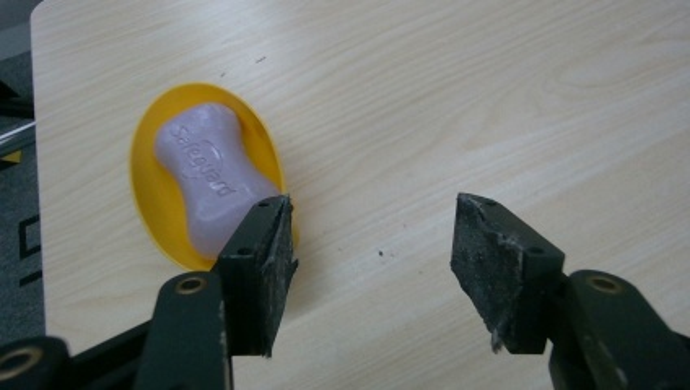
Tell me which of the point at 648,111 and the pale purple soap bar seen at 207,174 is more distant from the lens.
The point at 648,111
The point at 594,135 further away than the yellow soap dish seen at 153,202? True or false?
True
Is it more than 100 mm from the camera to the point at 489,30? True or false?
True
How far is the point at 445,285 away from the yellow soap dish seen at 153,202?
164 mm
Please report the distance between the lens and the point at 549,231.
204 mm
